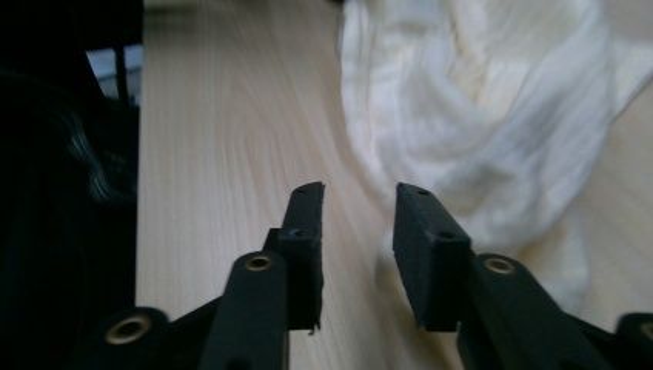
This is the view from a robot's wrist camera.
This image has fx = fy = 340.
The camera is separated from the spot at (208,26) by 27.8 centimetres.
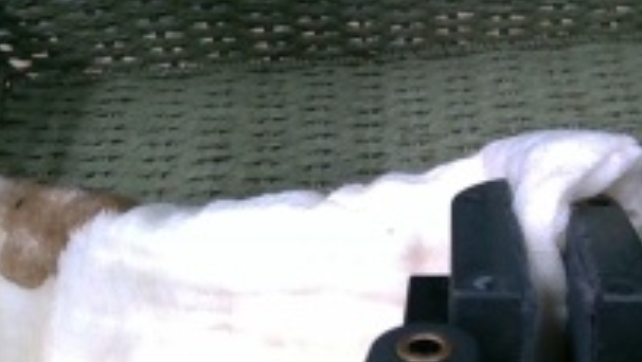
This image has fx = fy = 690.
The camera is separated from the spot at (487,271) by 7.3 centimetres.
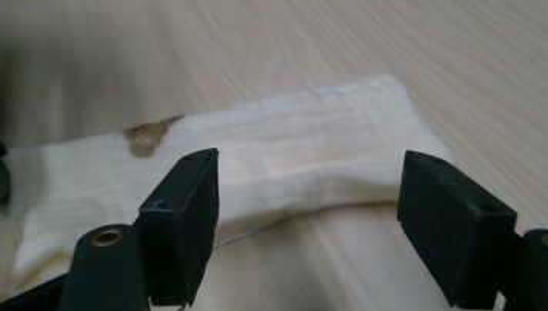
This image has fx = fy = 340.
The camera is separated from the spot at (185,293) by 6.9 centimetres.
